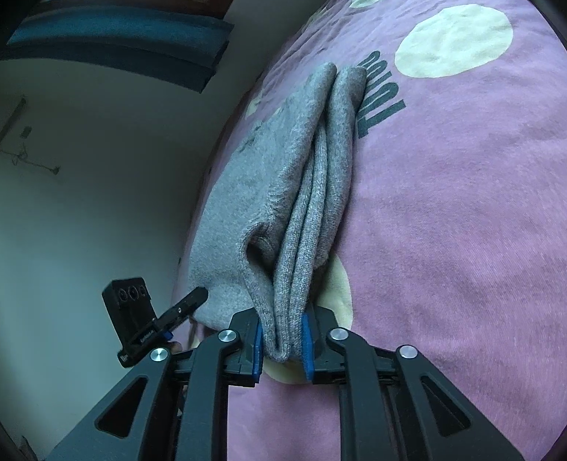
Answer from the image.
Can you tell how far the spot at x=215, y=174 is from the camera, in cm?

74.5 cm.

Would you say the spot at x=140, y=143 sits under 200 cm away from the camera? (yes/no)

Yes.

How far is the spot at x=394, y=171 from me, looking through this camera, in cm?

10.7 cm.

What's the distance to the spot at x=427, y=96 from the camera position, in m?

0.095 m.

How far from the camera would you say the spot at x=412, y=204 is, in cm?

9.3 cm.

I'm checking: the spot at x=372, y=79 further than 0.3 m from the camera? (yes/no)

No.

